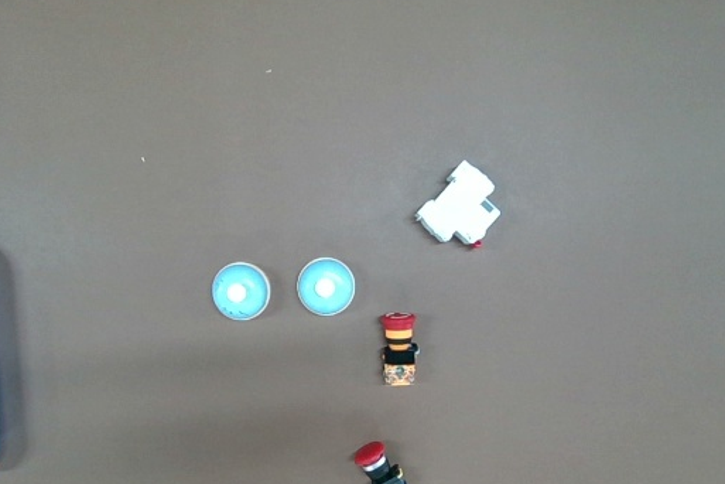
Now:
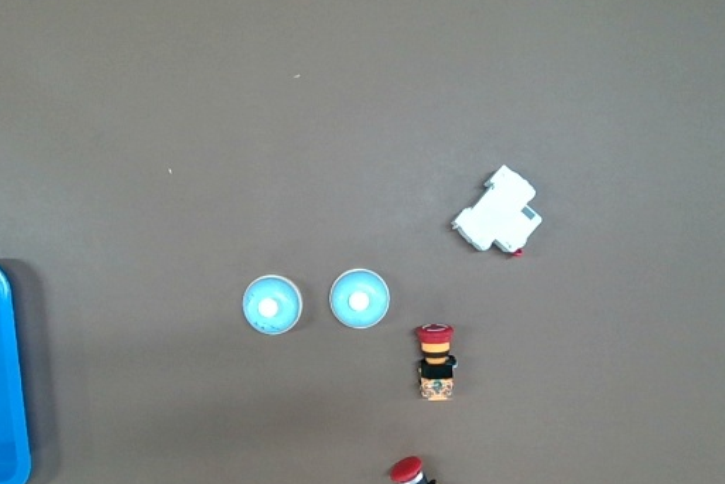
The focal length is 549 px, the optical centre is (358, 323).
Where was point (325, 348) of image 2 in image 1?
[292, 335]
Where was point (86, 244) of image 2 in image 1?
[57, 229]
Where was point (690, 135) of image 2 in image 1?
[638, 137]
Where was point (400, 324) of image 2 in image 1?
[365, 312]
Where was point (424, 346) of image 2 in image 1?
[388, 333]
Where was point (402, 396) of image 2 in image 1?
[366, 382]
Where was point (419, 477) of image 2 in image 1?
[381, 461]
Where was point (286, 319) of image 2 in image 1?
[254, 305]
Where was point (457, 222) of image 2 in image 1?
[420, 214]
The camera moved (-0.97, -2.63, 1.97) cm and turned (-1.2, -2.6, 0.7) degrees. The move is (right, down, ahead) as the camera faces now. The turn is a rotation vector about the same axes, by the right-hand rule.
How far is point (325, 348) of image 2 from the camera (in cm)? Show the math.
Same point in image 1: (292, 335)
Lens distortion: small
Without the rotation = (292, 335) rotated by (1.2, 2.6, -0.7) degrees = (317, 324)
Disparity in y = 324 − 348 = -24 px
Pixels from centre = 324 − 323 = 1 px
Depth = (focal length × move down − pixels from centre × move ahead) / disparity = (549 × (-2.63) − 1 × 1.97) / (-24) = (-1443.87 − 1.97) / (-24) = -1445.84 / (-24) = 60.2 cm
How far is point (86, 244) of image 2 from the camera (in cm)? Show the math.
Same point in image 1: (57, 229)
Lens distortion: small
Without the rotation = (57, 229) rotated by (1.2, 2.6, -0.7) degrees = (86, 223)
Disparity in y = 223 − 244 = -21 px
Pixels from centre = 223 − 323 = -100 px
Depth = (focal length × move down − pixels from centre × move ahead) / disparity = (549 × (-2.63) − (-100) × 1.97) / (-21) = (-1443.87 − (-197)) / (-21) = -1246.87 / (-21) = 59.4 cm
